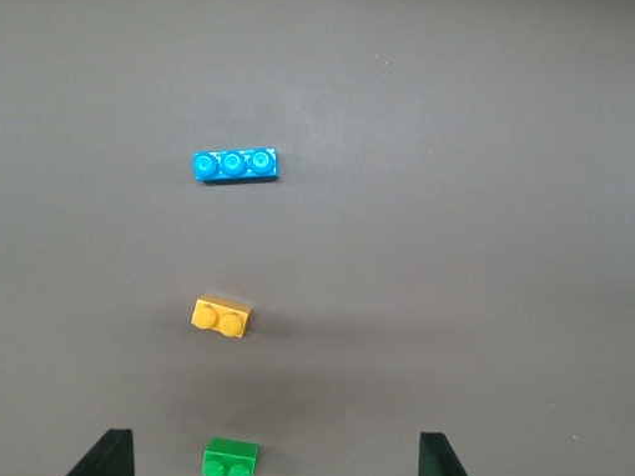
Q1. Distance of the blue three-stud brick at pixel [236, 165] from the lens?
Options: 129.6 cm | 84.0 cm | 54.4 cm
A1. 54.4 cm

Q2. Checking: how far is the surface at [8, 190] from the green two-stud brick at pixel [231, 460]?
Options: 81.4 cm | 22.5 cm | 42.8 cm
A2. 42.8 cm

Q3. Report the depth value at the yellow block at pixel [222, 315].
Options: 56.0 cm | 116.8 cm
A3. 56.0 cm

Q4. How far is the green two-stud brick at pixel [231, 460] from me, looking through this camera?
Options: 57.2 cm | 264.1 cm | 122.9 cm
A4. 57.2 cm

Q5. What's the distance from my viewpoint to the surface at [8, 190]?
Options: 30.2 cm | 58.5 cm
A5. 58.5 cm

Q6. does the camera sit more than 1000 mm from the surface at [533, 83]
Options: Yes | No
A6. No

